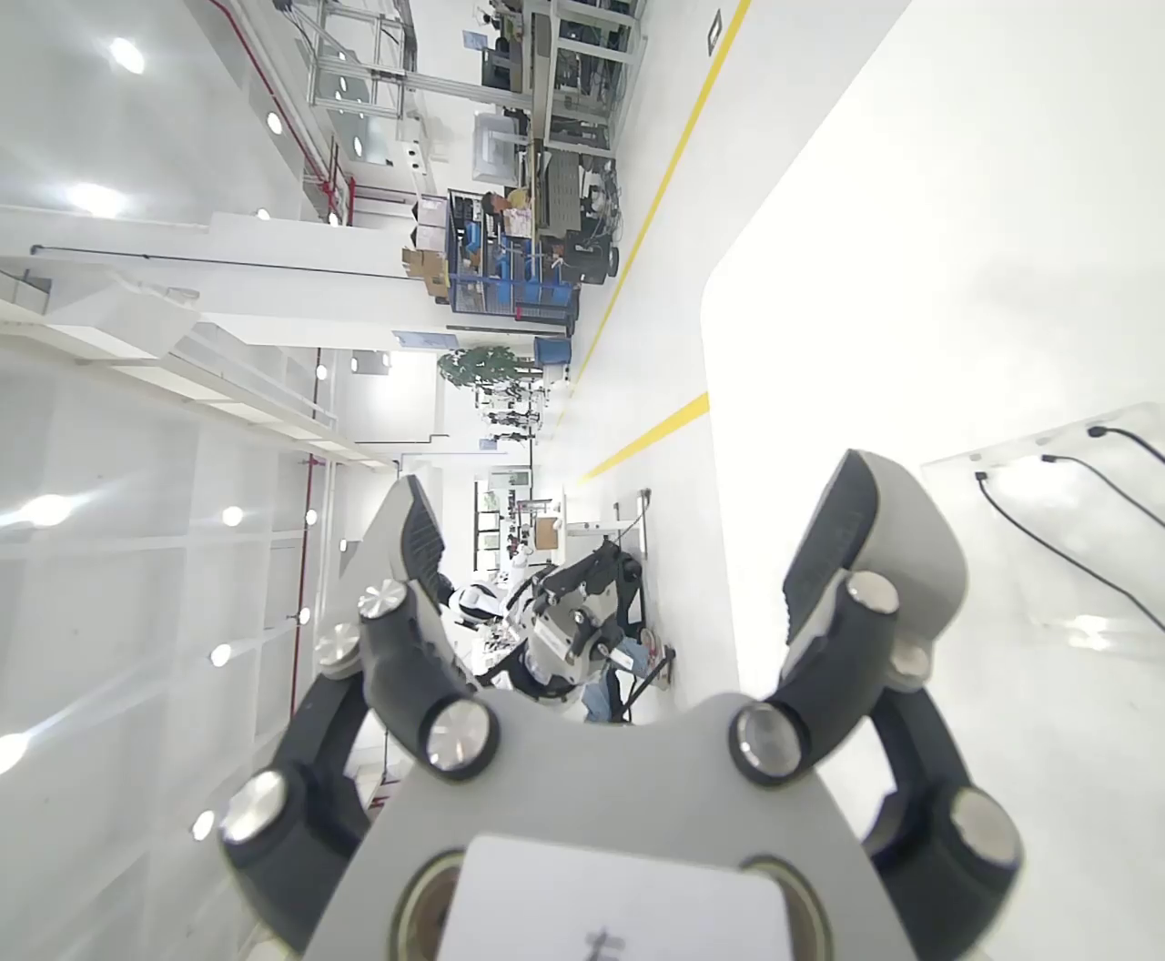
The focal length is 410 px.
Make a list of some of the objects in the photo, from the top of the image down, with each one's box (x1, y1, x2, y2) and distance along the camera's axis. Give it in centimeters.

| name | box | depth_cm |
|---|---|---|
| metal frame rack | [285, 0, 647, 157] | 305.2 |
| metal frame rack | [446, 190, 577, 325] | 481.7 |
| cardboard box | [415, 197, 448, 228] | 466.9 |
| blue bin | [465, 221, 481, 253] | 470.3 |
| cardboard box | [415, 224, 446, 255] | 466.8 |
| cardboard box | [402, 248, 449, 298] | 463.0 |
| blue bin | [534, 338, 572, 365] | 555.5 |
| green potted plant | [438, 347, 529, 387] | 567.3 |
| cardboard box | [533, 517, 558, 551] | 302.6 |

